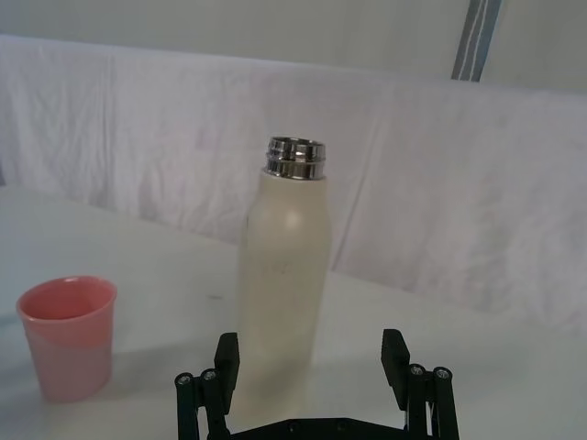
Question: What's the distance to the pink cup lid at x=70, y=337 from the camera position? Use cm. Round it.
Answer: Somewhere near 26 cm.

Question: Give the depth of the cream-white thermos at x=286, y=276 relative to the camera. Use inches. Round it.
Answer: About 9 in from the camera.

